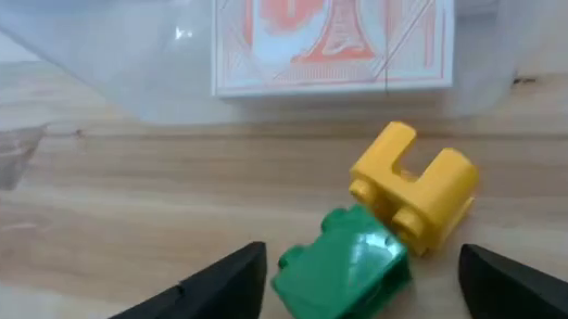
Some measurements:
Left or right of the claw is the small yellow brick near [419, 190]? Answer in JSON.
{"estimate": "right"}
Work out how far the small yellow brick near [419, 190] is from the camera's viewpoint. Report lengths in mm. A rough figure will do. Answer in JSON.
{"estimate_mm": 92}
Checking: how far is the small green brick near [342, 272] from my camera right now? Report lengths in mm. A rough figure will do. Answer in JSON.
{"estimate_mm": 88}
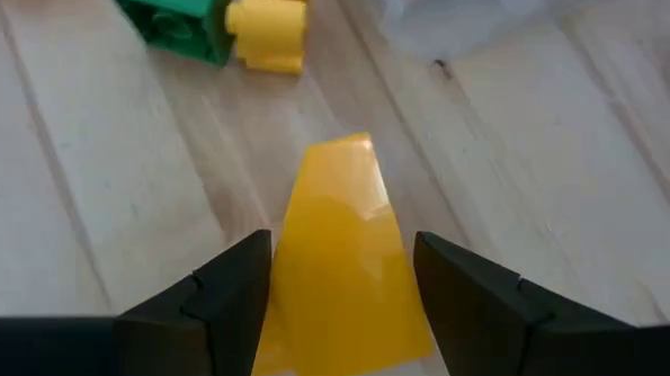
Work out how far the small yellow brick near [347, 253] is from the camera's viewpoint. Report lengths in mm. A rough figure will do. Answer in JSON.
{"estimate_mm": 102}
